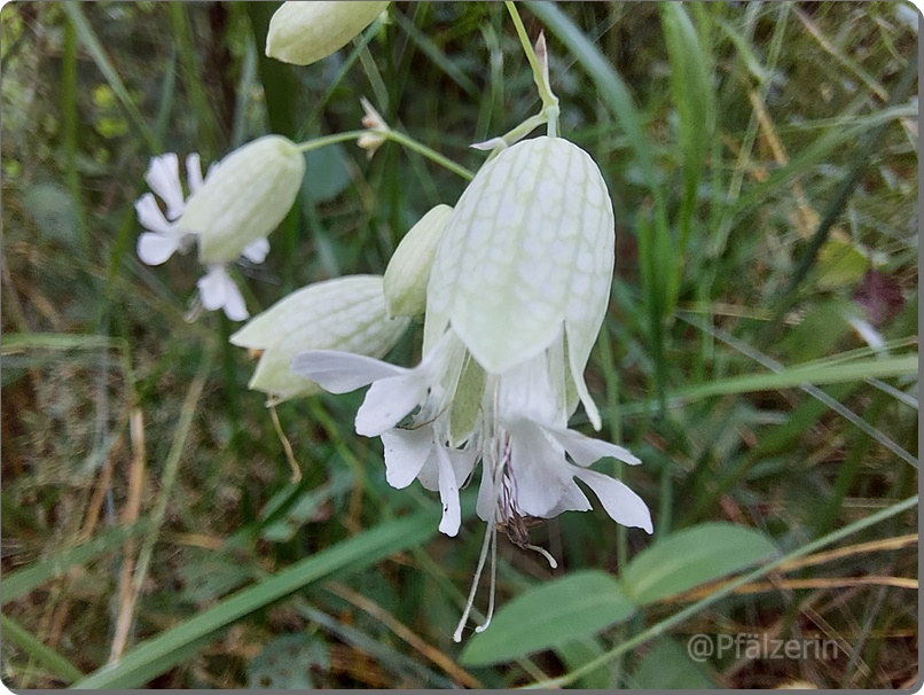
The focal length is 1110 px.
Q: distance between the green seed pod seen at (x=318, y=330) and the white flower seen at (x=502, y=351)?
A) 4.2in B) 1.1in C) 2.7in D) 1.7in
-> B
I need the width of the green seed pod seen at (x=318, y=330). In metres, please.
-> 0.008m
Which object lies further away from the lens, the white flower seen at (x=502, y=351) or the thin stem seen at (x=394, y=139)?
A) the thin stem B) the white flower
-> A
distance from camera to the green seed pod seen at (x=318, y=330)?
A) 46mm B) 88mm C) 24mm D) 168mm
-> B
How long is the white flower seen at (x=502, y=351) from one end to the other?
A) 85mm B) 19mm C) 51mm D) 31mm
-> D
